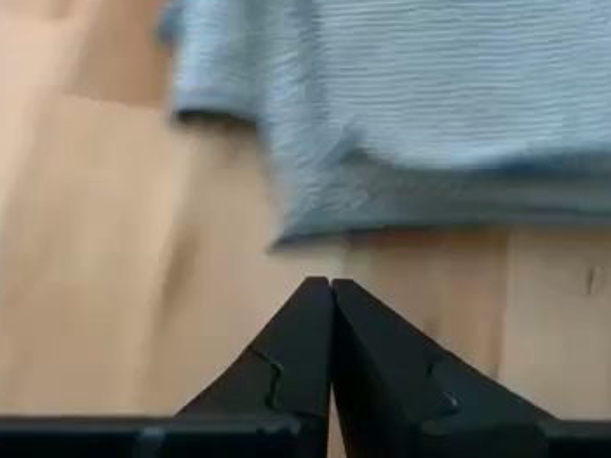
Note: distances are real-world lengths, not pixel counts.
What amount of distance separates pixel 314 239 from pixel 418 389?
0.085 meters

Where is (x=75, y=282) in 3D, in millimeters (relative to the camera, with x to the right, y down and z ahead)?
(-58, 14, 141)

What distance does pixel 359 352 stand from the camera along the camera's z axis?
79 mm

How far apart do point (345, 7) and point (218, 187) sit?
0.063 m

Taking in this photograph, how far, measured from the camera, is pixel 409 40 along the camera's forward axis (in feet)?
0.513

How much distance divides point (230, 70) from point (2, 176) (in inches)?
2.62

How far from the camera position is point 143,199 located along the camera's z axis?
147mm

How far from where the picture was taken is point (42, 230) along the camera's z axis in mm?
143

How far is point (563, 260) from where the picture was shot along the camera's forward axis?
15.2cm

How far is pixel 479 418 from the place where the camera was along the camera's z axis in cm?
5.8

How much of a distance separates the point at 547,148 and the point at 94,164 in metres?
0.118

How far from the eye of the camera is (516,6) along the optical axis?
161 millimetres

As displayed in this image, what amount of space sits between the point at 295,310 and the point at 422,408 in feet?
0.100

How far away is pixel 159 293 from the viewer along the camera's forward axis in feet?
0.466

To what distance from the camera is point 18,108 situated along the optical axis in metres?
0.150

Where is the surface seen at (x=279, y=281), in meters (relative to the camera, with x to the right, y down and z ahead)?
(-0.007, 0.013, 0.145)

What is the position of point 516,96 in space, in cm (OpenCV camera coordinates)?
(5.7, -3.6, 15.2)

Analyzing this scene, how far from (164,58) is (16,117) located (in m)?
0.043
